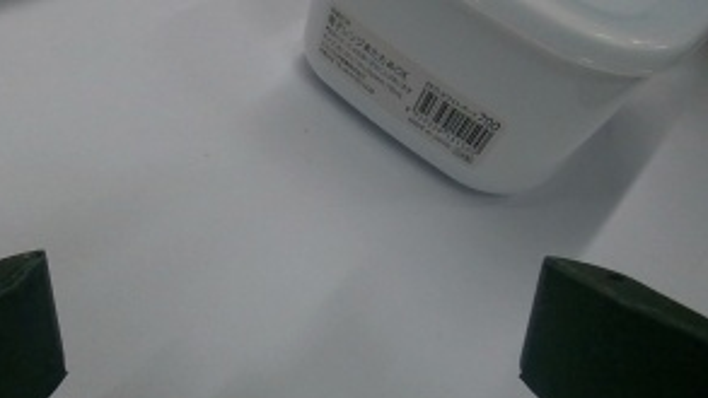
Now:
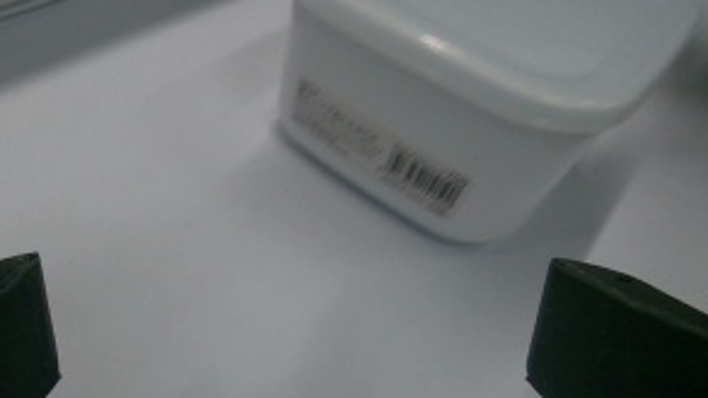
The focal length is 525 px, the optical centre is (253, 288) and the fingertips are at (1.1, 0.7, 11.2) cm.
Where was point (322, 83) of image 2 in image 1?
[355, 13]
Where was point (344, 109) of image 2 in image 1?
[375, 43]
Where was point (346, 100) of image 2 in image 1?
[379, 32]
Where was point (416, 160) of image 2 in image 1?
[448, 100]
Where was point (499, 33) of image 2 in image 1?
out of view
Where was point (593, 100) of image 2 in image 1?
[646, 40]
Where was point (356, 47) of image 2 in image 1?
out of view
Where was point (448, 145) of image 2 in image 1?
[484, 86]
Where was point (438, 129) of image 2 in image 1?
[476, 66]
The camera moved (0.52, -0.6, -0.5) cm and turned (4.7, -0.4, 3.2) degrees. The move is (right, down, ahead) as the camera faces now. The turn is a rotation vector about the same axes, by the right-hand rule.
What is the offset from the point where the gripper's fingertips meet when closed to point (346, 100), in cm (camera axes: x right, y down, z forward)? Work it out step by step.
Same point in image 1: (379, 32)
Lens distortion: small
Without the rotation = (379, 32) rotated by (-4.7, 0.4, -3.2) degrees = (365, 77)
Disparity in y = 77 - 100 = -23 px
Pixels from centre = 77 - 288 = -211 px
Depth = (focal length * move down - pixels from centre * move ahead) / disparity = (525 * (-0.6) - (-211) * (-0.5)) / (-23) = (-315 - 105.5) / (-23) = -420.5 / (-23) = 18.3 cm
Right of the camera = (x - centre x) * depth / focal length = (346 - 253) * 18.3 / 525 = 3.2 cm
Down from the camera = (y - centre y) * depth / focal length = (100 - 288) * 18.3 / 525 = -6.6 cm
Offset = (right, down, depth) - fingertips = (3.2, -6.6, 18.3) - (1.1, 0.7, 11.2) = (2.1, -7.3, 7.1) cm
Would closing now pinch that exact spot? no
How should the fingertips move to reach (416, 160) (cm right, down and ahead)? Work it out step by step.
Same point in image 1: (448, 100)
Lens distortion: small
Without the rotation = (448, 100) rotated by (-4.7, 0.4, -3.2) degrees = (438, 137)
Disparity in y = 137 - 160 = -23 px
Pixels from centre = 137 - 288 = -151 px
Depth = (focal length * move down - pixels from centre * move ahead) / disparity = (525 * (-0.6) - (-151) * (-0.5)) / (-23) = (-315 - 75.5) / (-23) = -390.5 / (-23) = 17.0 cm
Right of the camera = (x - centre x) * depth / focal length = (416 - 253) * 17.0 / 525 = 5.3 cm
Down from the camera = (y - centre y) * depth / focal length = (160 - 288) * 17.0 / 525 = -4.1 cm
Offset = (right, down, depth) - fingertips = (5.3, -4.1, 17.0) - (1.1, 0.7, 11.2) = (4.2, -4.8, 5.8) cm
Would closing now pinch that exact spot? no
